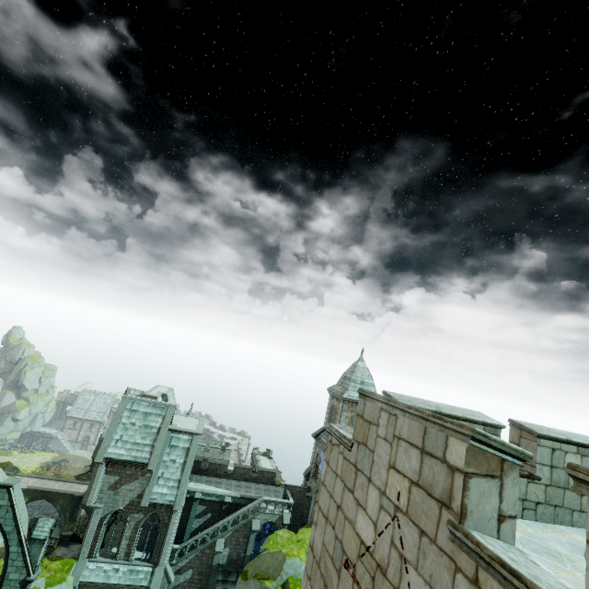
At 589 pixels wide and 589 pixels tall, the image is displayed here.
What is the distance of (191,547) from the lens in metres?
30.1

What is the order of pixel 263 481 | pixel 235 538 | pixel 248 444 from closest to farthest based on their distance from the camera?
1. pixel 235 538
2. pixel 263 481
3. pixel 248 444

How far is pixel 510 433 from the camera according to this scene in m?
6.61

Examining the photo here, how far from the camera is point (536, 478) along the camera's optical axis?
586 cm

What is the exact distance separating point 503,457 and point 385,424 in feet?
4.95

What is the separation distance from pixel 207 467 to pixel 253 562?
1635cm

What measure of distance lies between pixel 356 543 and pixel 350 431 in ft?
6.07

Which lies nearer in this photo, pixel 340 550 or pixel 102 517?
pixel 340 550

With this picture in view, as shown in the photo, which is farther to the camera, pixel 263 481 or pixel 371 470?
pixel 263 481

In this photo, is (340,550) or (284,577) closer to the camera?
(340,550)

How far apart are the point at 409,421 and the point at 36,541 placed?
3304 centimetres

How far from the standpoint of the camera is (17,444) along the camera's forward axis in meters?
71.7

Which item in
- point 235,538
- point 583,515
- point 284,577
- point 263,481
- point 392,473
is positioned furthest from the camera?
point 263,481

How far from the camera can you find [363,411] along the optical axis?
15.4 feet

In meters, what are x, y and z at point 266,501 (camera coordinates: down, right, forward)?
(22.31, -3.03, 31.80)

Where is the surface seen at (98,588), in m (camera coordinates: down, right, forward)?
(26.35, -17.53, 26.39)

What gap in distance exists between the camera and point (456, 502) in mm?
2676

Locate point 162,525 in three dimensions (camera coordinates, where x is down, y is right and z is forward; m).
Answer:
(22.56, -12.87, 28.70)

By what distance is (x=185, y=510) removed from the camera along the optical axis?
32188 mm

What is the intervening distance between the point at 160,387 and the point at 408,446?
62.3 metres

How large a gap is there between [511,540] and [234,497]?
1491 inches

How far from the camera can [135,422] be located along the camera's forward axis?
30.5 metres

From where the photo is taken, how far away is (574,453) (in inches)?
245
